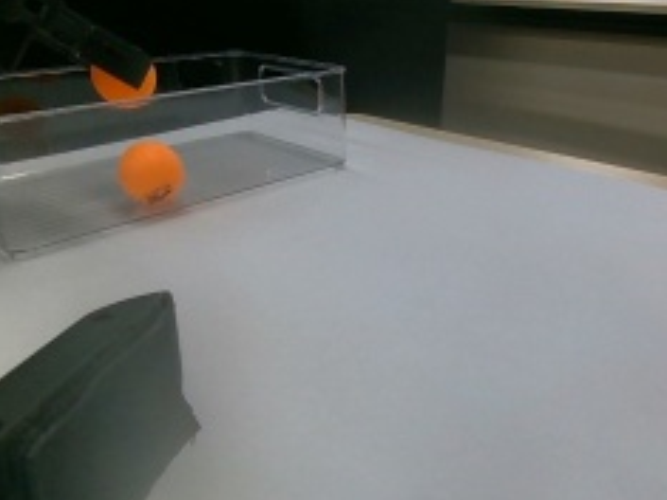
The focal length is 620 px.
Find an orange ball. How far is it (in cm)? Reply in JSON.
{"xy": [149, 166], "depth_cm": 37.6}
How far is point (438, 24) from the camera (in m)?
1.207
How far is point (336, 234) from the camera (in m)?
0.372
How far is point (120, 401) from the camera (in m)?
0.069
